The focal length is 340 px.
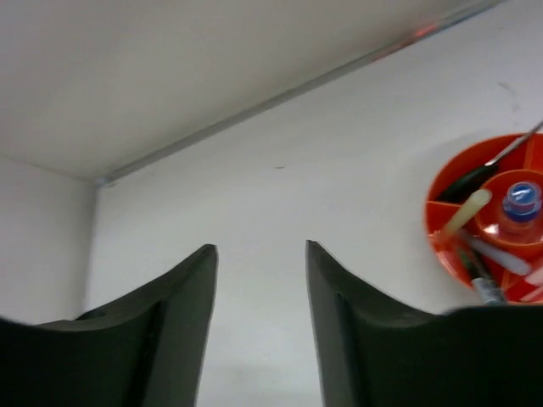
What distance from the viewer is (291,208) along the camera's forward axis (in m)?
0.517

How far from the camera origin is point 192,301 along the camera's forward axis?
104 millimetres

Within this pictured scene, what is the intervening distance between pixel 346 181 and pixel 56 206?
0.692 m

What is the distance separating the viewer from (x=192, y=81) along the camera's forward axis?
0.554 meters

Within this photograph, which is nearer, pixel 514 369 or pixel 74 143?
pixel 514 369

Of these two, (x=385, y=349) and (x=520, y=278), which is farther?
(x=520, y=278)

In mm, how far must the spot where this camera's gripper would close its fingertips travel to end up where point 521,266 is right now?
223

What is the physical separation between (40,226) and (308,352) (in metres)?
0.663

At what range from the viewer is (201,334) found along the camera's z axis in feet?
0.389

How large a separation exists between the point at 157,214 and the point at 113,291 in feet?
0.625

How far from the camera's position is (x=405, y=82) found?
472 mm

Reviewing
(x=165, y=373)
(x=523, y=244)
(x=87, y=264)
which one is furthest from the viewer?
(x=87, y=264)

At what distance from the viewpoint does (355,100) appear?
0.509 m

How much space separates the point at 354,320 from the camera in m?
0.066

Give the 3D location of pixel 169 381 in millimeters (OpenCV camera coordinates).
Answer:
(-26, 44, 83)

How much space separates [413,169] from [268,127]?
262mm

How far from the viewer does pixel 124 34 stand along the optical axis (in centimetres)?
45.6

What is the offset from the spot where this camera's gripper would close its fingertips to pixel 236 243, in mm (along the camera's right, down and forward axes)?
(-56, 43, 407)

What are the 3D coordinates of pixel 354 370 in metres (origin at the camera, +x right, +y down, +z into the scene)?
(0.015, 0.031, 0.064)

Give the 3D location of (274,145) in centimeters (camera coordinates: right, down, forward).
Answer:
(0.2, -10.3, 57.0)

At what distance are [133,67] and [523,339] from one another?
1.918 feet

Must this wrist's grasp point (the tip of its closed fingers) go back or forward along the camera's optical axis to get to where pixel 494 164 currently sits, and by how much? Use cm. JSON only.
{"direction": "forward", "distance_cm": 15.5}

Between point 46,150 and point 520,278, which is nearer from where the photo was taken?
point 520,278

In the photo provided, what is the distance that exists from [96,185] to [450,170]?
839 millimetres

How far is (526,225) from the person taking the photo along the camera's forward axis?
0.842 ft

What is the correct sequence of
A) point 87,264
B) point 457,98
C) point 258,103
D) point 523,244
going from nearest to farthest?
point 523,244 < point 457,98 < point 258,103 < point 87,264

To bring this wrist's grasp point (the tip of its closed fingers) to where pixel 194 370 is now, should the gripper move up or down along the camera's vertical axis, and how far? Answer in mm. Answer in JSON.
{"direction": "down", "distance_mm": 34}
